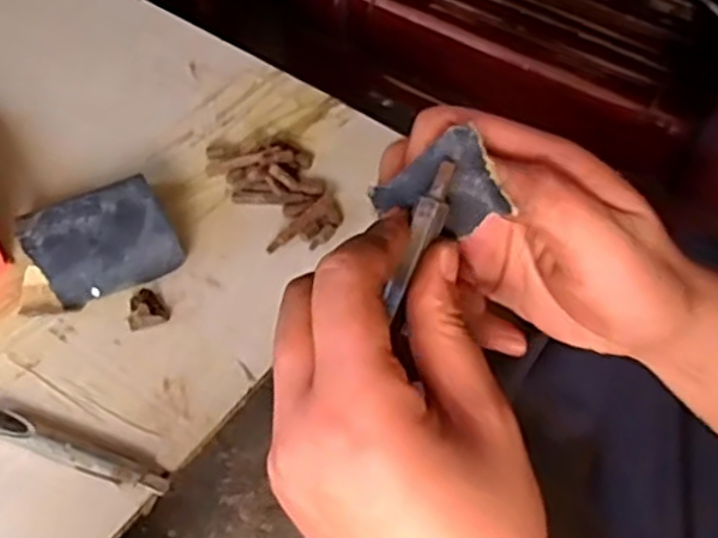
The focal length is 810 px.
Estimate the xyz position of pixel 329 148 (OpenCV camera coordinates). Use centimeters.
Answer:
(-2.8, -11.1, 73.8)

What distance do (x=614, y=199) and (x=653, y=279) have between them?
3.0cm

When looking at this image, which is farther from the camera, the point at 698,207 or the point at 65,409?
the point at 698,207

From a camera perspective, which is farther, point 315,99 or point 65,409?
point 315,99

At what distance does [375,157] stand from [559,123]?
0.469 meters

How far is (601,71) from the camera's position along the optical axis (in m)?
1.051

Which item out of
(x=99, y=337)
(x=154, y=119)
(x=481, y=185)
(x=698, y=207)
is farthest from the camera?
(x=698, y=207)

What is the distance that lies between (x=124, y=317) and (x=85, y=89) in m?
0.280

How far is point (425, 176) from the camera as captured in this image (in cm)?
27.2

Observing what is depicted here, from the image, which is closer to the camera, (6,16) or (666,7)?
(6,16)

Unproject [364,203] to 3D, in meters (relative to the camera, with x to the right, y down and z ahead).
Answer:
(0.004, -0.057, 0.698)

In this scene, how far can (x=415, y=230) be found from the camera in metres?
0.264

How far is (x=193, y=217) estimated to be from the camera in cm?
68.1

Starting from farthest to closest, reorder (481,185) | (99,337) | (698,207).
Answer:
1. (698,207)
2. (99,337)
3. (481,185)

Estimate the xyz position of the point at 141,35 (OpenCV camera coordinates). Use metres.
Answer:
(-0.227, -0.244, 0.820)

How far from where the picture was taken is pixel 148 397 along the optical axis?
578mm

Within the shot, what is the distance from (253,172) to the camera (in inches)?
27.67

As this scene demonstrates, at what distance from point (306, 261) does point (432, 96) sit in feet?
2.079

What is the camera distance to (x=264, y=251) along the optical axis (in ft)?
2.175

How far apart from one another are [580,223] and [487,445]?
8.1 centimetres

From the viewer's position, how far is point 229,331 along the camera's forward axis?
24.33 inches

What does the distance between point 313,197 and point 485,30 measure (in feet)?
1.687

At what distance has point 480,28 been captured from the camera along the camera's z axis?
1.090 metres
